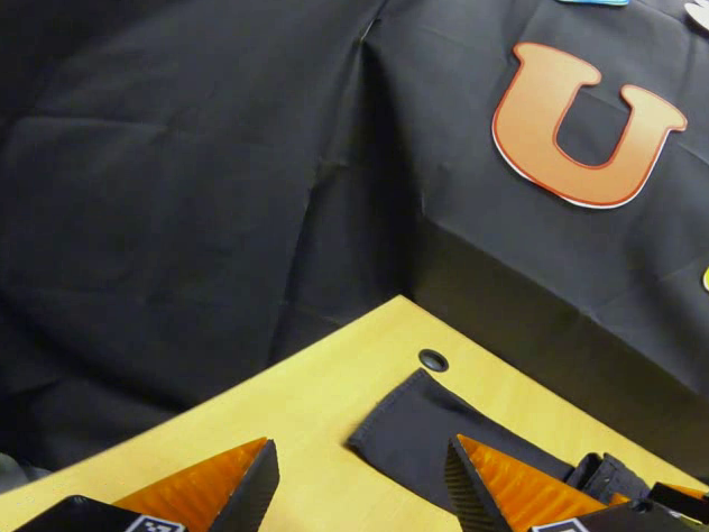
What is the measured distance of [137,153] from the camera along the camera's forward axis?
0.447m

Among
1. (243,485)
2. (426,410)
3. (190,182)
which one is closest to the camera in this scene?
(243,485)

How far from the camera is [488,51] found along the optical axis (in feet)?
1.678

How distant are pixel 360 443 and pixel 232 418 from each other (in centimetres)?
13.4

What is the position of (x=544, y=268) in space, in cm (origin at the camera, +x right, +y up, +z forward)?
(31.2, 0.1, 53.3)

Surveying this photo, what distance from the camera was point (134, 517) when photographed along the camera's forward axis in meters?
0.059

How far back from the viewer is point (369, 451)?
1.051 ft

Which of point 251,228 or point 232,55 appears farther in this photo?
point 251,228

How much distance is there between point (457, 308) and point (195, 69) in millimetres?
650

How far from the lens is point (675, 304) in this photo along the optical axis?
408 mm

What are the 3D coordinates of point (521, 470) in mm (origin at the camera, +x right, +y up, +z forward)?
(59, -81, 98)

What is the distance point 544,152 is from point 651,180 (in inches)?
7.48

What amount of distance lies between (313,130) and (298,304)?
424mm

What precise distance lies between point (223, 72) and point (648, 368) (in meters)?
0.894

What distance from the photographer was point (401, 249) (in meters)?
0.682

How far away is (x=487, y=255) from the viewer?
58.1 cm

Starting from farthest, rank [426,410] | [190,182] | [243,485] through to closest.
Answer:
[190,182]
[426,410]
[243,485]

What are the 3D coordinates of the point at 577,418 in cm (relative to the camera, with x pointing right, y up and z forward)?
(40.9, -30.7, 51.0)

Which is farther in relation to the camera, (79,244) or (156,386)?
(156,386)

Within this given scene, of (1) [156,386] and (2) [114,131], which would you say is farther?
(1) [156,386]

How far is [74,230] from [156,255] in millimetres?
158

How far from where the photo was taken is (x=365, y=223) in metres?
0.705

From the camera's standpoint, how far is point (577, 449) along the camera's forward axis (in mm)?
429
